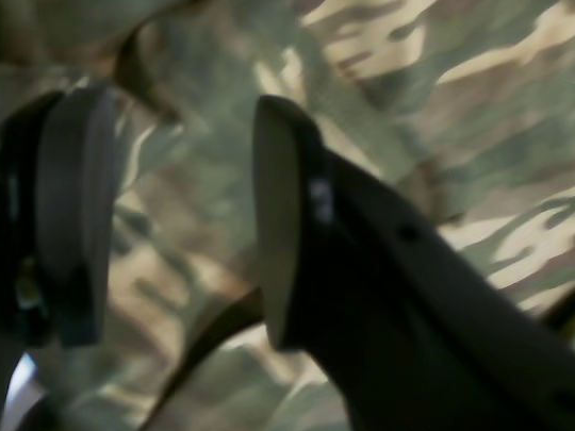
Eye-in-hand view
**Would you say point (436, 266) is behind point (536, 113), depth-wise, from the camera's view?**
No.

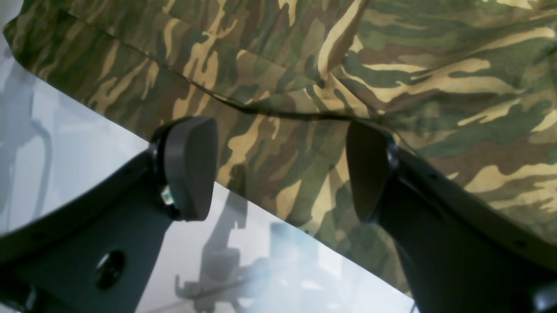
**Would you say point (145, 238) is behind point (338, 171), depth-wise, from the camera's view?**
No.

